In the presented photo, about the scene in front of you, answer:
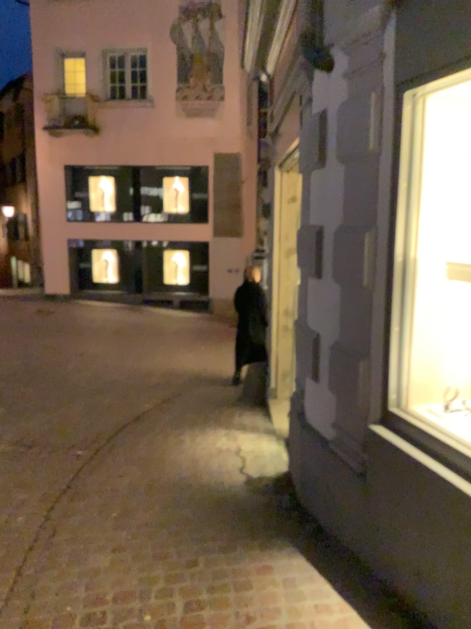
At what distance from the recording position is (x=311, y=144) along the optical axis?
2609mm

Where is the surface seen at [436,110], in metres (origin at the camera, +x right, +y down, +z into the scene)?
(0.81, -0.79, 2.12)

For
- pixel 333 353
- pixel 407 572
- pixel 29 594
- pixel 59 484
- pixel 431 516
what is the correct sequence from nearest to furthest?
pixel 431 516, pixel 407 572, pixel 29 594, pixel 333 353, pixel 59 484

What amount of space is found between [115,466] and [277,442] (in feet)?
4.44

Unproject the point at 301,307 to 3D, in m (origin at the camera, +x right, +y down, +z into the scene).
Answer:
(0.36, 0.00, 2.83)

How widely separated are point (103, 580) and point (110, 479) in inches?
46.1

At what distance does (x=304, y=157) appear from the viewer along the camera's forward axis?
2.67 m

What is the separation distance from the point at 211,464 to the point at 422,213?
7.63ft

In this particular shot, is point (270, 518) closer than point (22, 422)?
Yes

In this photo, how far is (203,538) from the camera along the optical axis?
258 centimetres

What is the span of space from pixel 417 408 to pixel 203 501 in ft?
4.65

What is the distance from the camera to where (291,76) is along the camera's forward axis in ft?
11.5

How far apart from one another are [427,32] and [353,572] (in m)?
2.12

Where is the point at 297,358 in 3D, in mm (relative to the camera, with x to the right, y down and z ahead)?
(340, 279, 2875)

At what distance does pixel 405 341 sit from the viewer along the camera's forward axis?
2184mm

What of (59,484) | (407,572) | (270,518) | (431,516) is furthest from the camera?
(59,484)

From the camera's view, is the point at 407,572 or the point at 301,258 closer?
the point at 407,572

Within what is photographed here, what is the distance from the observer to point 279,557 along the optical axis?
2385 mm

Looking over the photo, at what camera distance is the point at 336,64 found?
241cm

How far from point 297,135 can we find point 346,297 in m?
1.72

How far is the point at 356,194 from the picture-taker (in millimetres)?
2271

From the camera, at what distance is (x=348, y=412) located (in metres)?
2.42
